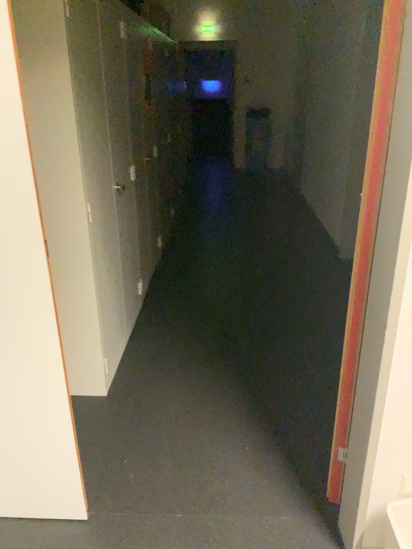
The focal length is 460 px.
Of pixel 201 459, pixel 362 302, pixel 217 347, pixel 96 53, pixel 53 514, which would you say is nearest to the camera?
pixel 362 302

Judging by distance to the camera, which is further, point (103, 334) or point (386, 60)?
point (103, 334)

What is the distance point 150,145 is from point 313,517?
2.87 meters

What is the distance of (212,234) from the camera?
191 inches

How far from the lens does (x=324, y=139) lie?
443 cm

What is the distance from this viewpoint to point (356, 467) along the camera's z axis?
4.58 ft

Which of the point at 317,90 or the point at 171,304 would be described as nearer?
the point at 171,304

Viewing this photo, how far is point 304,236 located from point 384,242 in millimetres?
3568

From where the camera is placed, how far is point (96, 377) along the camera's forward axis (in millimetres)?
2322

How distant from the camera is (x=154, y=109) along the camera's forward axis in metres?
3.87

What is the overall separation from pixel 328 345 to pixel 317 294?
29.3 inches

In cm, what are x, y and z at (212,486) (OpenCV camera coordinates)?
(3, 86, 179)

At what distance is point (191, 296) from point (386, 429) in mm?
2220

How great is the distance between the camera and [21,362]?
1425 millimetres

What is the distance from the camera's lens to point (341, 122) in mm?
4027

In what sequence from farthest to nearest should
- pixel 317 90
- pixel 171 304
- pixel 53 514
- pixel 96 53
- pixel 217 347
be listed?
1. pixel 317 90
2. pixel 171 304
3. pixel 217 347
4. pixel 96 53
5. pixel 53 514

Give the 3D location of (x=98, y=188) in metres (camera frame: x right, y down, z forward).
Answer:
(-0.52, -0.39, 2.22)

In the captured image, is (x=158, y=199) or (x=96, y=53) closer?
(x=96, y=53)

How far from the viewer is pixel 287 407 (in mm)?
2229

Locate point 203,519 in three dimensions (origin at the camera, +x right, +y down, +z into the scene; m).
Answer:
(0.00, 0.91, 1.66)

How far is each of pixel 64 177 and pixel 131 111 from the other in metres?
1.30

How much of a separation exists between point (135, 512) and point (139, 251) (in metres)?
1.92

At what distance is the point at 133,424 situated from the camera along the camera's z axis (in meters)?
2.12
